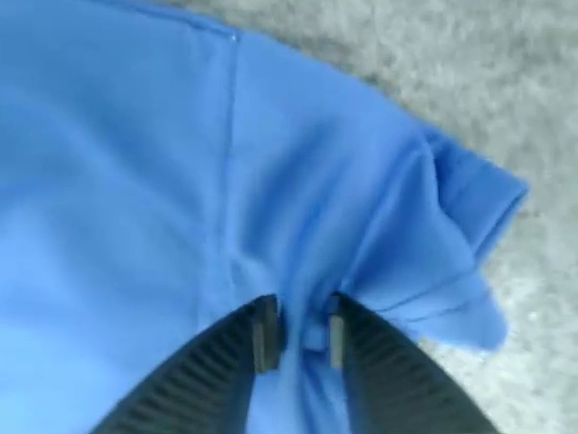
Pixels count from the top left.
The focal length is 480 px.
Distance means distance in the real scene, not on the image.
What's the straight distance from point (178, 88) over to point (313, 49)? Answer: 3.4 cm
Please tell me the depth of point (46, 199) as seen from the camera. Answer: 12.1 cm
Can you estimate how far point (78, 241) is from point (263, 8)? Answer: 7.3 cm
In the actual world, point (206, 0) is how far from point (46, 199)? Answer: 6.2 cm
